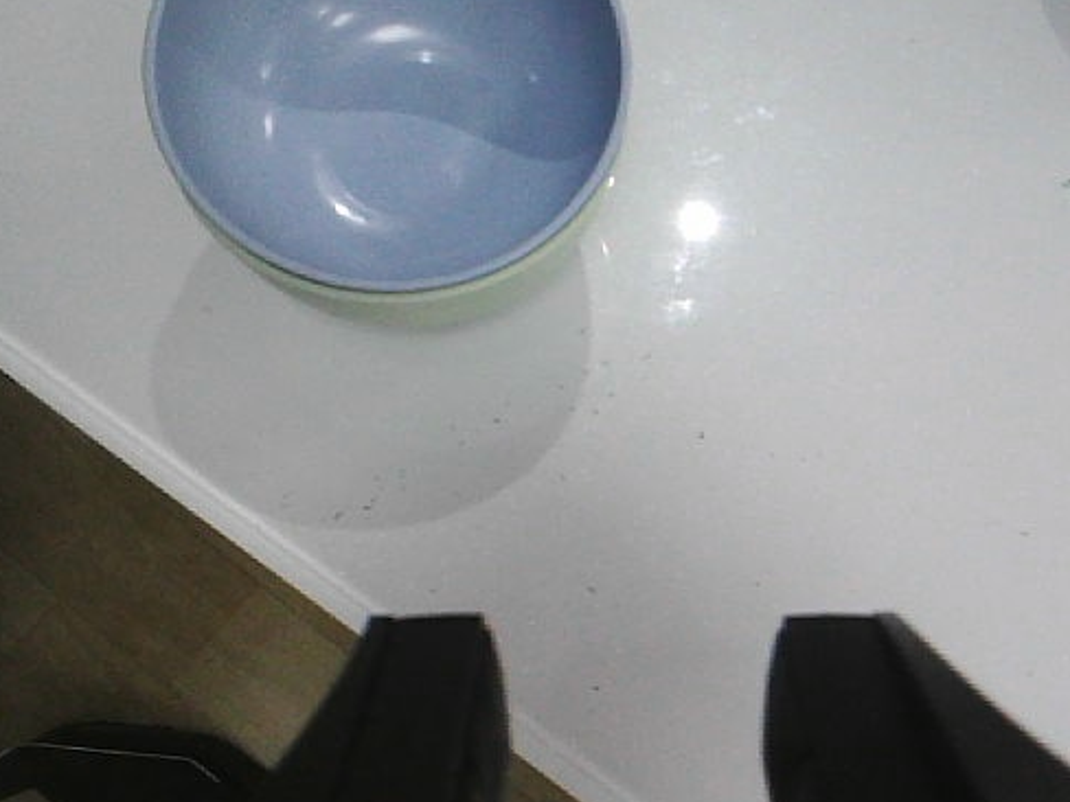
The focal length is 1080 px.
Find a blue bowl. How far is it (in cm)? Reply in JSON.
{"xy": [384, 86], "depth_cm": 36.0}
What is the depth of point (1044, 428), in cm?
35.5
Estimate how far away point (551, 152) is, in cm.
34.6
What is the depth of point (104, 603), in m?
1.041
